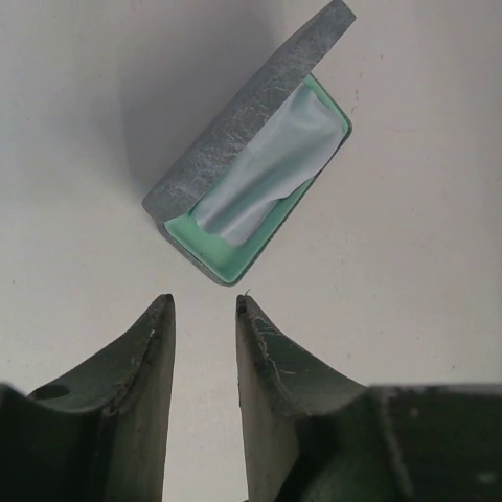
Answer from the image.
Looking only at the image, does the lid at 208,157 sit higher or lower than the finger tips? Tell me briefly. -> The lid at 208,157 is higher in the image.
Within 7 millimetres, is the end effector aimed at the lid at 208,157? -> no
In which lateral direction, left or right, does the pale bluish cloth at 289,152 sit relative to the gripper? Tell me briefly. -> Right, I think.
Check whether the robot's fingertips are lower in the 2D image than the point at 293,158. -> Yes.
